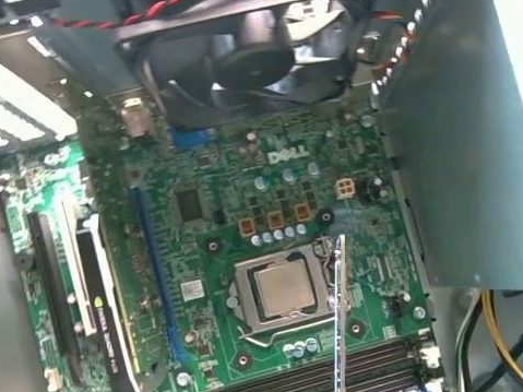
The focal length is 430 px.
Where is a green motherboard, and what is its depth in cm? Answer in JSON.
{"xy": [204, 237], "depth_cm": 27.8}
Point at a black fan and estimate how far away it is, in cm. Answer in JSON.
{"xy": [241, 55], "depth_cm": 17.2}
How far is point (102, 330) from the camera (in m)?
0.203
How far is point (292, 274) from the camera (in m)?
0.276
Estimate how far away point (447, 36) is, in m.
0.188
